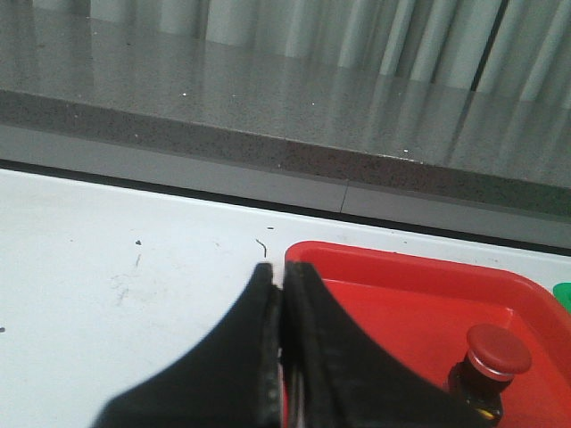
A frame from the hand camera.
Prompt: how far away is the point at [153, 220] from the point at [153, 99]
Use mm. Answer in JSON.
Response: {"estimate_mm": 171}

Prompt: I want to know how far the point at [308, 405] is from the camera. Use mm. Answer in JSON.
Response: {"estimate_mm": 74}

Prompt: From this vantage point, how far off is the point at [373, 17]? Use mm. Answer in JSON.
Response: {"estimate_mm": 1096}

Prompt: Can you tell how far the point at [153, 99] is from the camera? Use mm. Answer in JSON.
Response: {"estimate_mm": 558}

